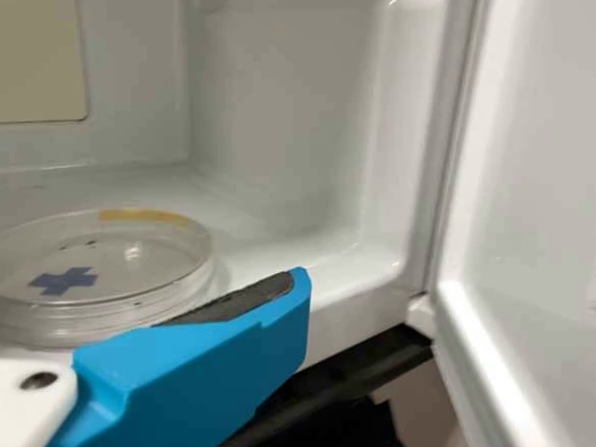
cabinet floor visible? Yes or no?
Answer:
Yes.
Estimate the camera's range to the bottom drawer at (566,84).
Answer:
I can't tell, because I don't see any bottom drawer.
